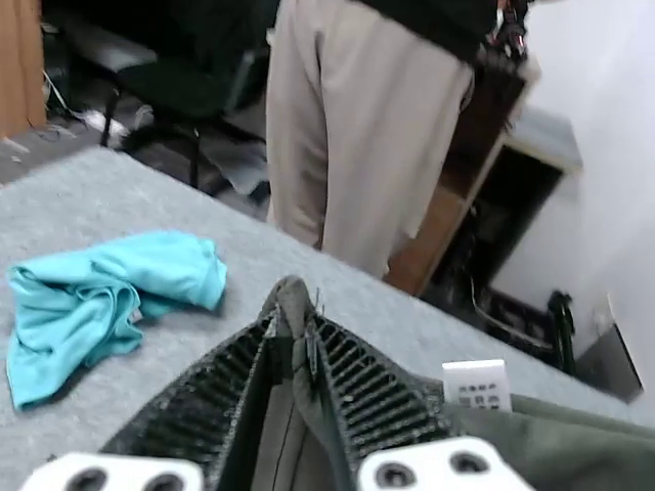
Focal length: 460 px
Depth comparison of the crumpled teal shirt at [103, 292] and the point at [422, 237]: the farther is the point at [422, 237].
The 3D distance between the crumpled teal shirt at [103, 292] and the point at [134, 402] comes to 109 mm.
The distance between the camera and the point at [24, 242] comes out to 545 mm.
